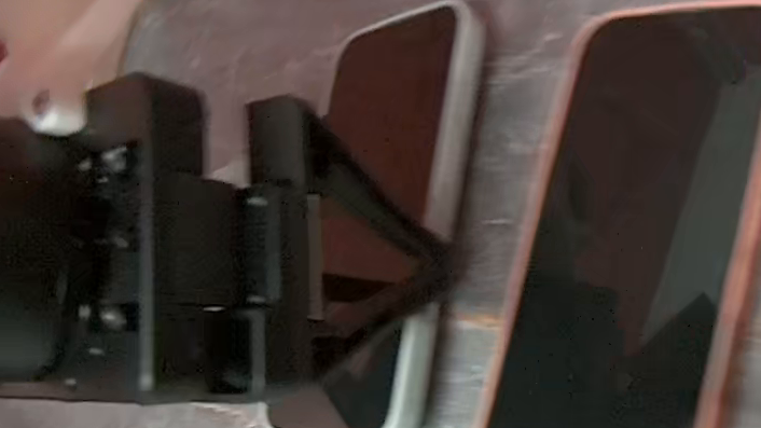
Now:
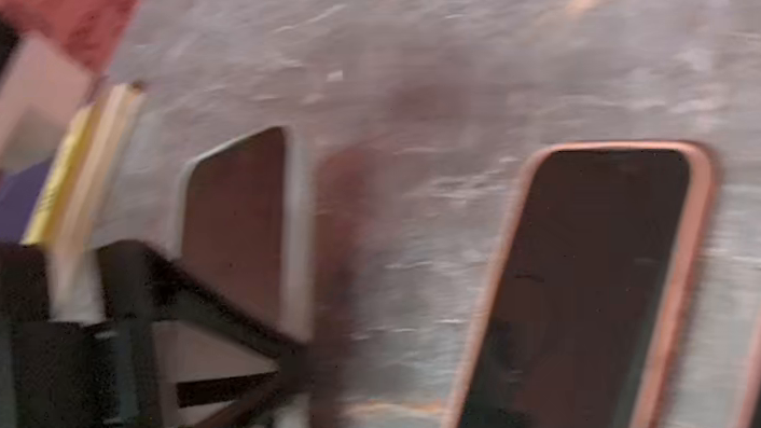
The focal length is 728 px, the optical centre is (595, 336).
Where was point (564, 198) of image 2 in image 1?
[622, 74]
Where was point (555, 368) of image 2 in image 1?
[622, 266]
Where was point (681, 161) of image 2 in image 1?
out of view
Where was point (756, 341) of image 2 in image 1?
out of view
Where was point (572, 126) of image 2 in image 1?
out of view
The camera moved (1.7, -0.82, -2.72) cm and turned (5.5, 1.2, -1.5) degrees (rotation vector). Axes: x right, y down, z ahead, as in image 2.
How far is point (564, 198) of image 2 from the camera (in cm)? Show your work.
Same point in image 1: (622, 74)
Lens distortion: small, but non-square pixels can throw off triangulation
Depth ≈ 26.7 cm
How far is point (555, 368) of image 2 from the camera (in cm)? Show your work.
Same point in image 1: (622, 266)
Lens distortion: small
With the camera's turn undone = (622, 266) rotated by (-5.5, -1.2, 1.5) degrees = (608, 337)
Parallax in x = 608 − 555 = 53 px
Pixels from centre = 608 − 595 = 13 px
Depth = (focal length × move right − pixels from centre × move ahead) / parallax = (728 × 1.7 − 13 × (-2.72)) / 53 = (1237.6 − (-35.36)) / 53 = 1272.96 / 53 = 24.0 cm
